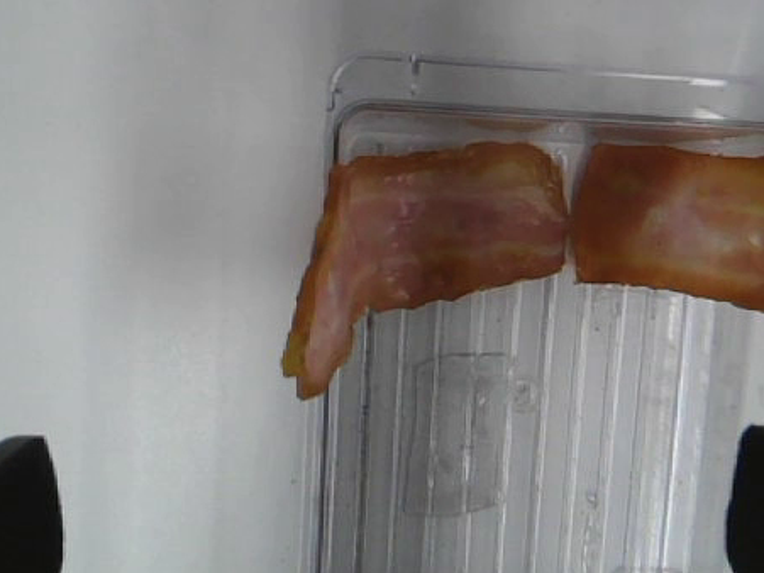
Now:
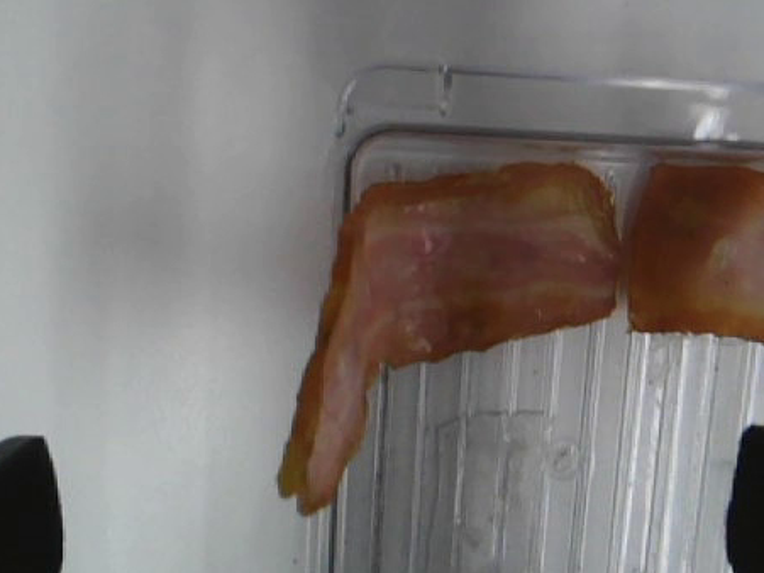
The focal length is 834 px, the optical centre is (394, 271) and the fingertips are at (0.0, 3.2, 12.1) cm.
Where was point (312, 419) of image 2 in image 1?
[308, 316]
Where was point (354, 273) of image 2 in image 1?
[340, 210]
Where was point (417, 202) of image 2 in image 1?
[396, 173]
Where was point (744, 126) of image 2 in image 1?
[671, 106]
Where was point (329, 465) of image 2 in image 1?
[322, 364]
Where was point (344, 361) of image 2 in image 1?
[334, 282]
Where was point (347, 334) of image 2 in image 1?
[336, 260]
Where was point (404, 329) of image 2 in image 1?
[385, 280]
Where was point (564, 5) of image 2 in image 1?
[518, 5]
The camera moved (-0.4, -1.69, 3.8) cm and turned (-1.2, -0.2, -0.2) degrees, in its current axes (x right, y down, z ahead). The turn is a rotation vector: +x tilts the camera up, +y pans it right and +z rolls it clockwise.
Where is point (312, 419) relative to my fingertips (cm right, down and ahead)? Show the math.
In image 1: (308, 316)
Lens distortion: small
With the camera's turn undone = (308, 316) rotated by (1.2, 0.2, 0.2) degrees = (311, 298)
Parallax in y = 298 - 419 = -121 px
Pixels from centre = 298 - 271 = 27 px
Depth = (focal length · move down - pixels from centre · move ahead) / parallax = (834 · (-1.69) - 27 · 3.8) / (-121) = (-1409.46 - 102.6) / (-121) = -1512.06 / (-121) = 12.5 cm
Right of the camera = (x - centre x) · depth / focal length = (312 - 394) · 12.5 / 834 = -1.2 cm
Down from the camera = (y - centre y) · depth / focal length = (419 - 271) · 12.5 / 834 = 2.2 cm
Offset = (right, down, depth) - fingertips = (-1.2, 2.2, 12.5) - (0.0, 3.2, 12.1) = (-1.2, -1.0, 0.4) cm
Between the fingers? maybe
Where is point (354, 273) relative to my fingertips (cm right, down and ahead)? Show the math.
In image 1: (340, 210)
Lens distortion: small
With the camera's turn undone = (340, 210) rotated by (1.2, 0.2, 0.2) degrees = (343, 192)
Parallax in y = 192 - 273 = -81 px
Pixels from centre = 192 - 271 = -79 px
Depth = (focal length · move down - pixels from centre · move ahead) / parallax = (834 · (-1.69) - (-79) · 3.8) / (-81) = (-1409.46 - (-300.2)) / (-81) = -1109.26 / (-81) = 13.7 cm
Right of the camera = (x - centre x) · depth / focal length = (354 - 394) · 13.7 / 834 = -0.7 cm
Down from the camera = (y - centre y) · depth / focal length = (273 - 271) · 13.7 / 834 = 0.0 cm
Offset = (right, down, depth) - fingertips = (-0.7, 0.0, 13.7) - (0.0, 3.2, 12.1) = (-0.7, -3.2, 1.6) cm
Between the fingers? no
